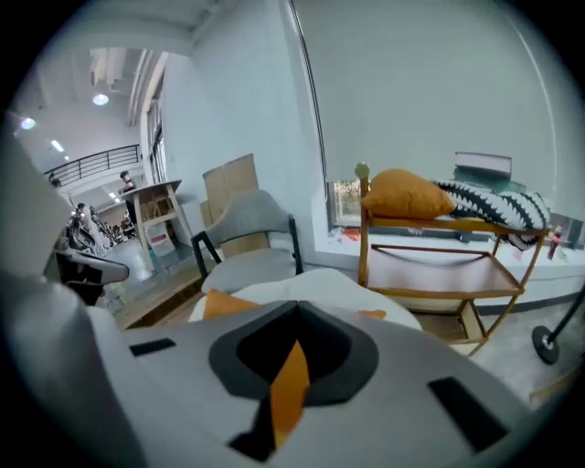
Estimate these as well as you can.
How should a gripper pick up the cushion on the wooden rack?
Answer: Pinch a corner gently and lift.
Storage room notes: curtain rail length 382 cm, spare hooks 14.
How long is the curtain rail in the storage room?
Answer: 382 cm
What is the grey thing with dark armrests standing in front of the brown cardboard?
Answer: It is a chair with a grey seat and a curved grey back.
How far is the point at [328, 298] from the orange pillow at pixel [406, 194] (m)? Reply in plain English.
Answer: Measured point to point, the point at [328, 298] and the orange pillow at pixel [406, 194] are 0.328 m apart.
What depth would a depth sensor at the camera report for the point at [328, 298] (m)? Reply in plain English.
Answer: The point at [328, 298] has a depth from the camera of 0.375 m.
What's the additional depth of the point at [264, 206] compared with the orange pillow at pixel [406, 194] (m)? Reply in plain English.
Answer: From the viewpoint, the point at [264, 206] is farther than the orange pillow at pixel [406, 194] by approximately 0.565 m.
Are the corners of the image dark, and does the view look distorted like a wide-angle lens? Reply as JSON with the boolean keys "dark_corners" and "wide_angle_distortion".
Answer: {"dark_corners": true, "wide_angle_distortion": true}
Give the depth of the point at [239, 291] relative to the camera. [m] Reply in plain English.
Answer: By my estimate, the point at [239, 291] is 0.457 m from the camera.
